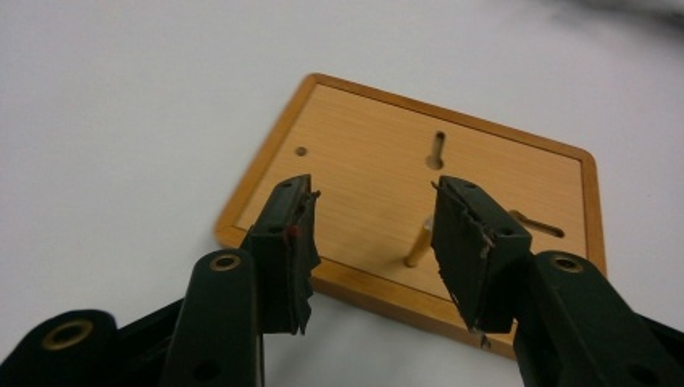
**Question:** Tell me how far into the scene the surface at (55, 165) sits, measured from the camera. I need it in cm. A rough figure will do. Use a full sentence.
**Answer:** The distance from the camera to the surface at (55, 165) is 19 cm.

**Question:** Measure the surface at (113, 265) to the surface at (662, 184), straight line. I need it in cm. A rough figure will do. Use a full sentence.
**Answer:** The actual distance between the surface at (113, 265) and the surface at (662, 184) is close to 30 cm.

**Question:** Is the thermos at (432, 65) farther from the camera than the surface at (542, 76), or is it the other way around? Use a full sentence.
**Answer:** I'd need a view that shows the thermos, and this one doesn't.

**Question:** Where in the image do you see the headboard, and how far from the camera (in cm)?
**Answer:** I can't tell, because I don't see any headboard.

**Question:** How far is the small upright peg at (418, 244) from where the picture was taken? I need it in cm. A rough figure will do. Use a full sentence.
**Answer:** From the viewpoint of this photo, the small upright peg at (418, 244) is 16 cm away.

